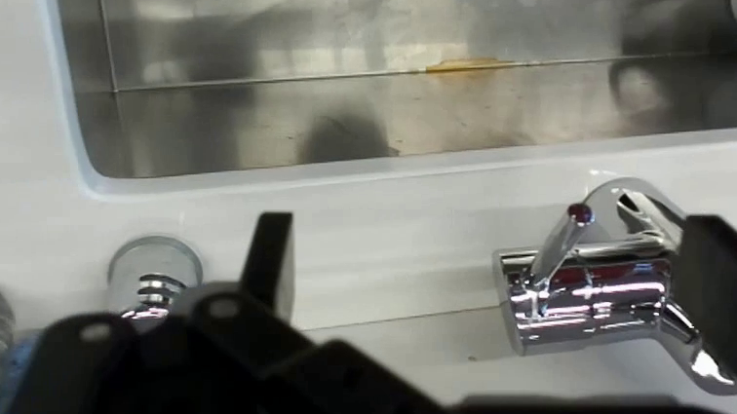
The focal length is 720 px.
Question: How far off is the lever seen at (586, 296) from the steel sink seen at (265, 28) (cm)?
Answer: The steel sink seen at (265, 28) and the lever seen at (586, 296) are 28.1 cm apart.

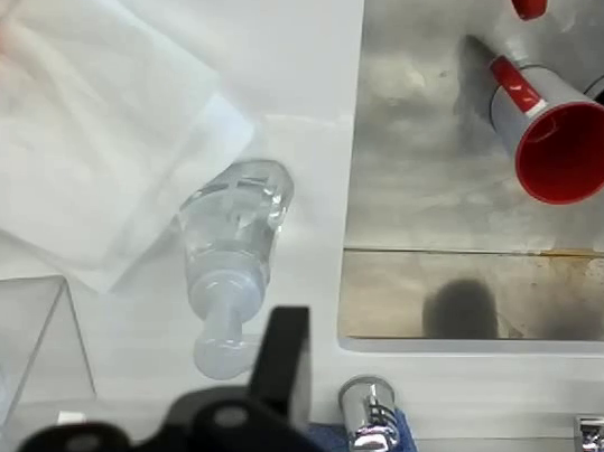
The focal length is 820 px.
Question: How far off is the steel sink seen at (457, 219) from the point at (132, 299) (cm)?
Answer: The point at (132, 299) and the steel sink seen at (457, 219) are 32.8 cm apart.

